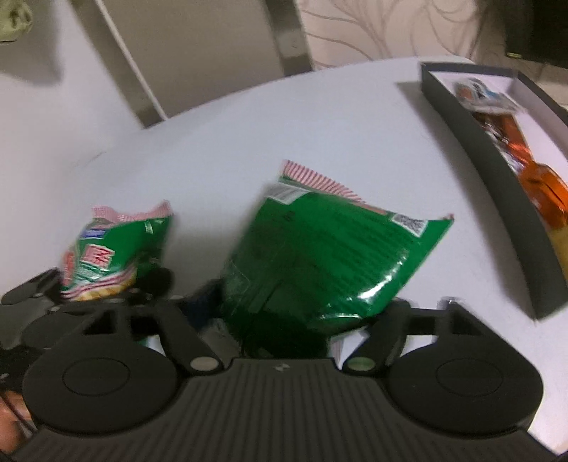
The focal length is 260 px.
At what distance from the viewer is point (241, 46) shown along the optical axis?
0.406m

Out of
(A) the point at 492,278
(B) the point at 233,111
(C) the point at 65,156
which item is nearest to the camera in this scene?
(A) the point at 492,278

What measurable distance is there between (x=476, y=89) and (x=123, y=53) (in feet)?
1.920

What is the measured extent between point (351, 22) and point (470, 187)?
0.432 meters

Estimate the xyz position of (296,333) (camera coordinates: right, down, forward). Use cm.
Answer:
(0.5, 4.1, 9.1)

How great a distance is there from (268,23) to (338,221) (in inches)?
17.51

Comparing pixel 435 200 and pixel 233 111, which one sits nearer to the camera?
pixel 435 200

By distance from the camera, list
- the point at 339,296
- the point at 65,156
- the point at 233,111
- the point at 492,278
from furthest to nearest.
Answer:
the point at 65,156, the point at 233,111, the point at 492,278, the point at 339,296

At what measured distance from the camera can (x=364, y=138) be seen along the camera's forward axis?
25.4 cm

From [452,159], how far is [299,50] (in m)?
0.349

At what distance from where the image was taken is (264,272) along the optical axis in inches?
4.13

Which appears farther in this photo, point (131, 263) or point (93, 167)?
point (93, 167)

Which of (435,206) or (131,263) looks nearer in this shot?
(131,263)

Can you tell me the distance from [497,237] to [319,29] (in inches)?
19.16

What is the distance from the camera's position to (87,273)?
0.148 meters

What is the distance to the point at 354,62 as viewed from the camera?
0.482 m

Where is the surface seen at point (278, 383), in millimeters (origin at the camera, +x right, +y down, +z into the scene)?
(-1, 34, 50)

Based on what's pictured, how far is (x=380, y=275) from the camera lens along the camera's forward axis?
8.8 cm

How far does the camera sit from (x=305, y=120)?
299mm

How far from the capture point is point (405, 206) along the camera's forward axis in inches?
7.68

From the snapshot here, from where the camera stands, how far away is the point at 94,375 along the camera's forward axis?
0.042 meters

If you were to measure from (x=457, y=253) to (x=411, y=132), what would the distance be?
14.4cm

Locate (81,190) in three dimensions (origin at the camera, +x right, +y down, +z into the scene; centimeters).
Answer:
(-37.7, -5.9, 38.9)
